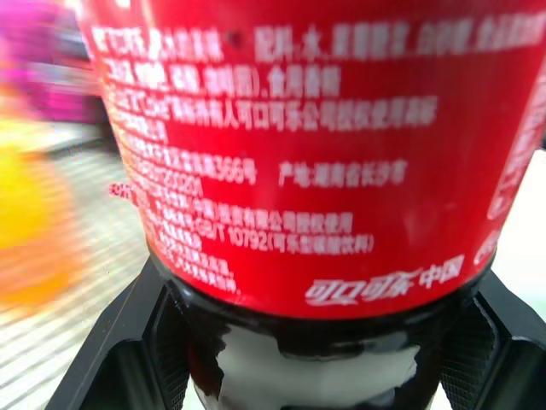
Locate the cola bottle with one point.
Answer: [299, 171]
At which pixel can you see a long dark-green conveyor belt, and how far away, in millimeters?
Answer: I don't see the long dark-green conveyor belt anywhere in the frame.
